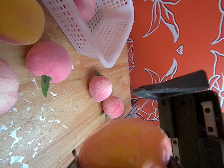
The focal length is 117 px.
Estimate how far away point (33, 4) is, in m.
0.17
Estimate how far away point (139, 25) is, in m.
0.64
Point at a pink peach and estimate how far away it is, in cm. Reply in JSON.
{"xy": [85, 6], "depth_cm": 25.7}
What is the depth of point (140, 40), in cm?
66.1
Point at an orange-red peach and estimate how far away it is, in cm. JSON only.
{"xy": [126, 154], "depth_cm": 7.2}
